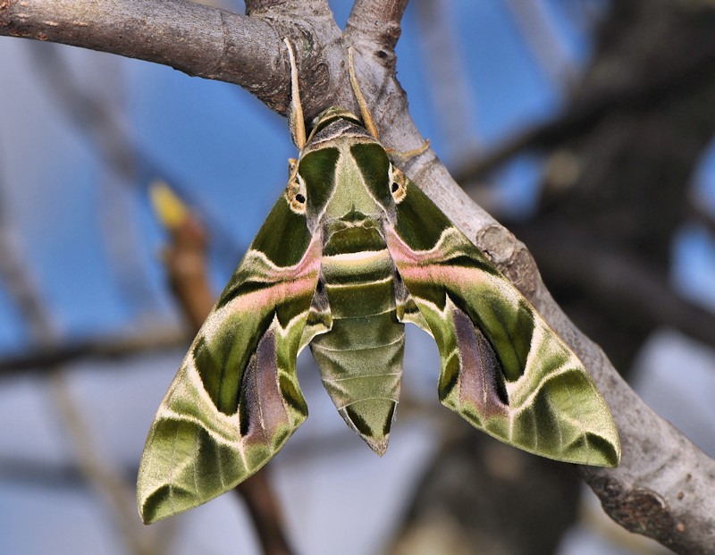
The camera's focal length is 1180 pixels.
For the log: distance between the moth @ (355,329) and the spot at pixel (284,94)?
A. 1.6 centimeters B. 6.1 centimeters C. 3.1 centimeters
C.
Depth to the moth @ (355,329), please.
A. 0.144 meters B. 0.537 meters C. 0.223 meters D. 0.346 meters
A.
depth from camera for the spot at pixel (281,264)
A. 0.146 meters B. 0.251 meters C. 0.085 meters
A.
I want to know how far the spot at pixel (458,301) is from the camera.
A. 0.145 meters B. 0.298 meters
A.
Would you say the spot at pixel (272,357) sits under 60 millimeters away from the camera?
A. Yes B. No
B.
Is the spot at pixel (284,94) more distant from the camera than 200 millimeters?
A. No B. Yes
A.
